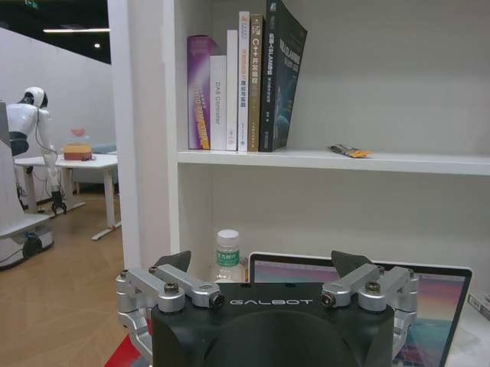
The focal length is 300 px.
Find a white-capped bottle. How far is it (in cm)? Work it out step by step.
Pixel: (228, 271)
Edge pixels: (216, 255), (239, 256)
Size in pixels = sqrt((239 - 216)^2 + (256 - 255)^2) = 23 px
True size: about 4.1 cm
Distance from the camera = focal length * true size / size in pixels = 300 * 4.1 / 23 = 53.5 cm
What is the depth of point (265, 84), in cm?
52.6
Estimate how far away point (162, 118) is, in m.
0.763
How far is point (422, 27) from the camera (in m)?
0.633
